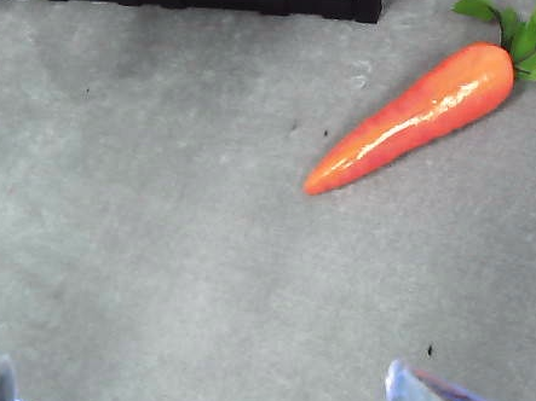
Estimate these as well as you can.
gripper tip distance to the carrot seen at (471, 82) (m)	0.29
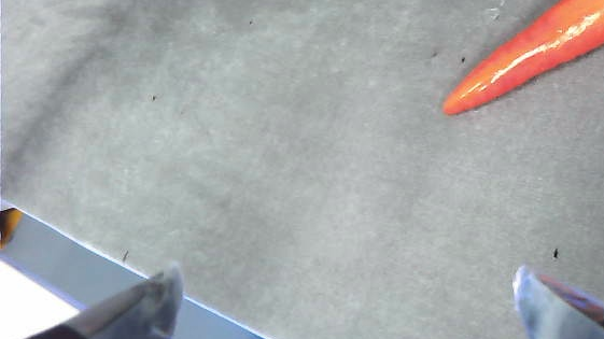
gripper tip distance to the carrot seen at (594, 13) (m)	0.29
